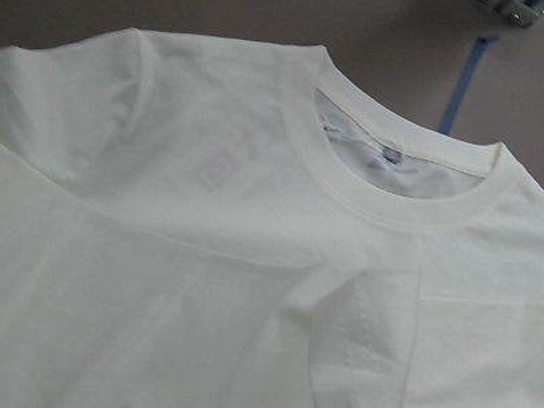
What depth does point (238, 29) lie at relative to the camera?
444 mm

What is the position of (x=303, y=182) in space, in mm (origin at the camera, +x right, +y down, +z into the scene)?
(22, -15, 431)

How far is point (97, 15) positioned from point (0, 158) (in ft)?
0.38

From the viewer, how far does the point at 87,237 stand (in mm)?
376

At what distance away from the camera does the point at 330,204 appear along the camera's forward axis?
1.420 ft

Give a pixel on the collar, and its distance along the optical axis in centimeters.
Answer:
(411,190), 45.2 centimeters

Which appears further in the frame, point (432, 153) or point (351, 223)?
point (432, 153)

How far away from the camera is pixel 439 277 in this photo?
1.453 ft

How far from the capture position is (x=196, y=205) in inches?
16.12

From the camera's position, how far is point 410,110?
1.526 ft

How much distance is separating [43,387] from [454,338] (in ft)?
0.88

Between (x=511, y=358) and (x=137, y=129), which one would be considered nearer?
(x=137, y=129)

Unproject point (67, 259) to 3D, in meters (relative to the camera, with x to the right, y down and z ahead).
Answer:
(-0.116, 0.032, 0.366)

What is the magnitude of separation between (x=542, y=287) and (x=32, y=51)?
0.40 metres

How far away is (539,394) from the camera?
1.442 ft

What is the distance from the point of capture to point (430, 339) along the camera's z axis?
42.9cm

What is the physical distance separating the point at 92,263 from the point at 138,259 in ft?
0.09

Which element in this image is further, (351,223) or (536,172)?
(536,172)
